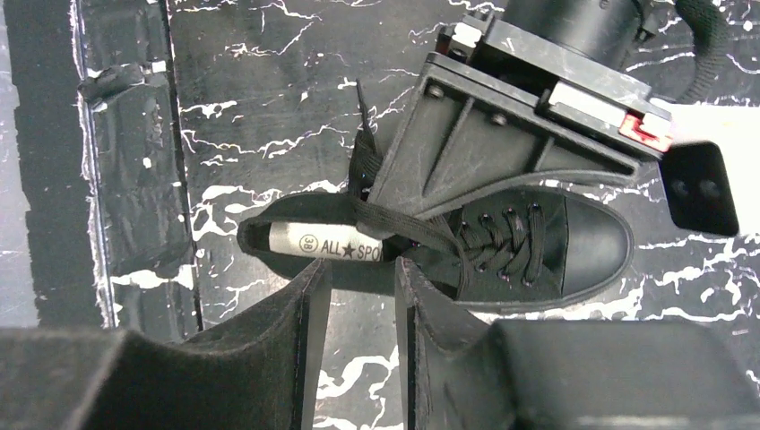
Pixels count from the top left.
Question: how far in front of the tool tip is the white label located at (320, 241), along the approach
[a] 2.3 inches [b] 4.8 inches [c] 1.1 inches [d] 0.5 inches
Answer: a

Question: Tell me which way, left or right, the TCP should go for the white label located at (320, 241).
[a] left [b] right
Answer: a

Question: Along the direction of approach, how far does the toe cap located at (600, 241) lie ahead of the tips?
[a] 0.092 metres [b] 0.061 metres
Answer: b

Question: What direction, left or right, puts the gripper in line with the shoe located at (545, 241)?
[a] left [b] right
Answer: b

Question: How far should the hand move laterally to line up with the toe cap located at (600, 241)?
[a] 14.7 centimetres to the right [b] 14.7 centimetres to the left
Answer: a

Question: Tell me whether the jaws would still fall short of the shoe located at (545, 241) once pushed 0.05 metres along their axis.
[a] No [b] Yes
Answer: b

